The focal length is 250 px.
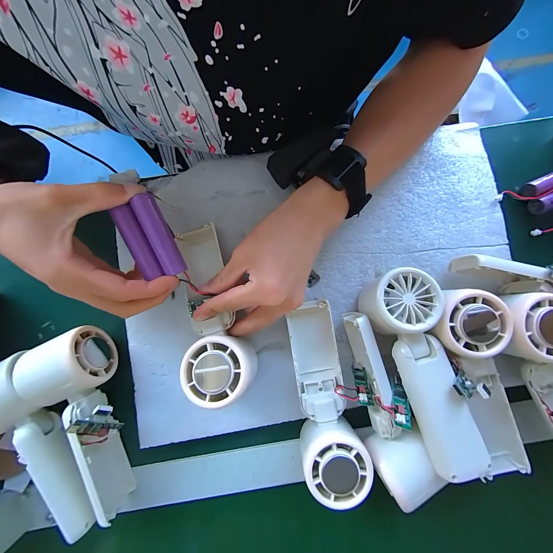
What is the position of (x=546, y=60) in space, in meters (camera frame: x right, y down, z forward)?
(1.199, -0.959, 1.103)

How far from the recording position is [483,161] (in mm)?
272

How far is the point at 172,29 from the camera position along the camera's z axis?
169mm

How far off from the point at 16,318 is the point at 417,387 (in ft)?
1.310

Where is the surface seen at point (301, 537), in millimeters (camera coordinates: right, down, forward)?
(50, 520, 495)

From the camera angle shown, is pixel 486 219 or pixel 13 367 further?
pixel 486 219

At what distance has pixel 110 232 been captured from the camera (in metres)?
0.260

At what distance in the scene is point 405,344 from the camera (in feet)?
0.691

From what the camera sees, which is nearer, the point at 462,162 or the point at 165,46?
the point at 165,46

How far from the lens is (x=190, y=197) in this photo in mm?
263

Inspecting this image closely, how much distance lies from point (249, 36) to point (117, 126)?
16.8cm

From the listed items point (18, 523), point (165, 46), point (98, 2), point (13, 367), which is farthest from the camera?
point (18, 523)

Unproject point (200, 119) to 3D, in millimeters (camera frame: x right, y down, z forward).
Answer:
(-69, -141, 223)

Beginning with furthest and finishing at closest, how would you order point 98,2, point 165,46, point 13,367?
1. point 13,367
2. point 165,46
3. point 98,2

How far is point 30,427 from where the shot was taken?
21.7cm

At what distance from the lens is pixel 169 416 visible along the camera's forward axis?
0.804 ft

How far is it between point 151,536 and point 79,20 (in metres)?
1.276

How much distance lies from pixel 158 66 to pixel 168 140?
60mm

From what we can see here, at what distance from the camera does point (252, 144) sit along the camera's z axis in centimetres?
25.0

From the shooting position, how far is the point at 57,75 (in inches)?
6.89

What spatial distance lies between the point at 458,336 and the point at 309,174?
0.190 m

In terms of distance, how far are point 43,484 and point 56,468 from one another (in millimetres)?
12

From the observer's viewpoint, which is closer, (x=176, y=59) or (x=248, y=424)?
(x=176, y=59)
